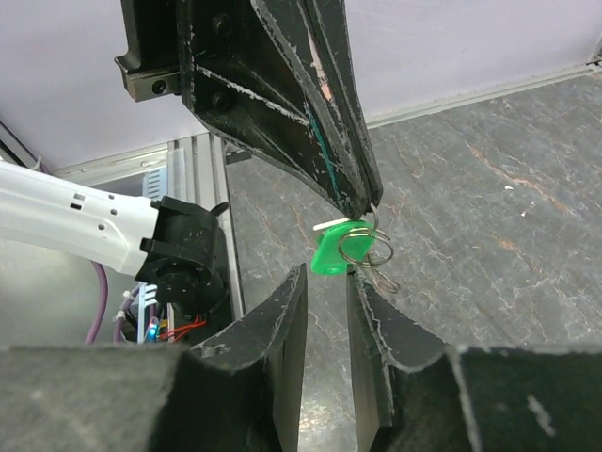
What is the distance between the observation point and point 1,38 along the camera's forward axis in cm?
53.1

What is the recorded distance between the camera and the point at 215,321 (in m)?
0.481

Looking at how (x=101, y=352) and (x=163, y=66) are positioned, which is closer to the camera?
(x=101, y=352)

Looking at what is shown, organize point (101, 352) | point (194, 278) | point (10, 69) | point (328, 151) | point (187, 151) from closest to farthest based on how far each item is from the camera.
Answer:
point (101, 352) → point (328, 151) → point (194, 278) → point (10, 69) → point (187, 151)

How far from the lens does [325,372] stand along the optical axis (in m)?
0.436

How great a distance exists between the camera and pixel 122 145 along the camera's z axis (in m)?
0.687

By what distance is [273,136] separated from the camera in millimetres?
160

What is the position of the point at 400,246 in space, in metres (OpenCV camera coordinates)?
(0.127, 0.026, 0.512)

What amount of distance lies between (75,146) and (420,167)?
0.542 m

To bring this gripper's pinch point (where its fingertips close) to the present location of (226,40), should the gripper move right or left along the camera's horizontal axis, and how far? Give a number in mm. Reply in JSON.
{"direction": "left", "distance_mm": 36}

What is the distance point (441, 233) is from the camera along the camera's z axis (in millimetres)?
515

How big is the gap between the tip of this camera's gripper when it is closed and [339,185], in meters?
0.033

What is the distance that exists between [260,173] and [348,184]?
1.645ft

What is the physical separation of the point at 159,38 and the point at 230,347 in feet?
0.405

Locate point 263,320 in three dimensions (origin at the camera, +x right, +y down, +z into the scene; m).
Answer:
(-0.008, 0.022, 0.096)

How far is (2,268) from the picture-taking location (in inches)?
23.27

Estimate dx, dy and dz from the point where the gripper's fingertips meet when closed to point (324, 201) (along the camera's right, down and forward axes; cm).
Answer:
(2.4, -5.1, 42.6)

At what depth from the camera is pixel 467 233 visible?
20.00 inches

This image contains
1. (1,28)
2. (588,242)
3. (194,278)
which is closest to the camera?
(194,278)

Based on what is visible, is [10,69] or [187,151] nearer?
[10,69]

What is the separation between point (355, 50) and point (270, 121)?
0.528 meters

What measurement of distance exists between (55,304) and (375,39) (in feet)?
1.912

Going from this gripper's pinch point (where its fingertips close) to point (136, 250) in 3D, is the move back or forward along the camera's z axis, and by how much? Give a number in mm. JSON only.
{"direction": "forward", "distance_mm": 226}

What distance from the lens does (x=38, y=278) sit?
57.2cm

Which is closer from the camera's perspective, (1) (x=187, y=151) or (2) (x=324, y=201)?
(2) (x=324, y=201)

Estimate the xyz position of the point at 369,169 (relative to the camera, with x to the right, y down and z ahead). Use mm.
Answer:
(24, -19, 138)

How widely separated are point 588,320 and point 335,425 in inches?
11.61
